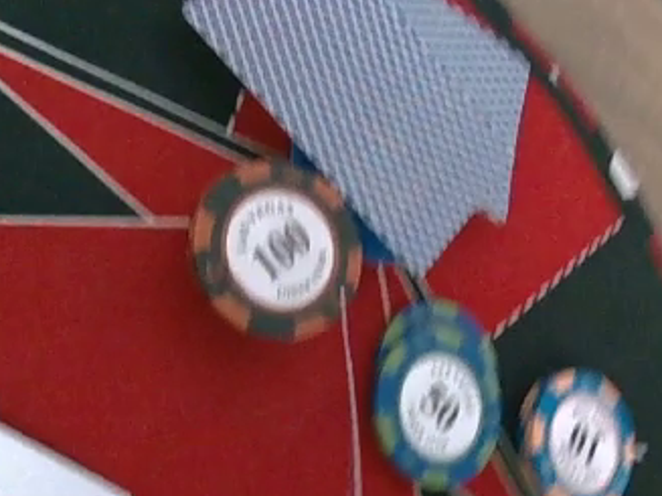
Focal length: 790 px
the surface at (353, 369) depth value - 195mm.
straight-line distance the surface at (278, 140) to the surface at (488, 333) - 80mm.
measured depth of the surface at (430, 418) - 196mm.
spatial distance the surface at (353, 369) to the surface at (537, 422) - 55mm.
3D distance between the surface at (383, 361) and the surface at (324, 142) - 55mm.
lens-to-surface at (383, 361) distance - 195mm.
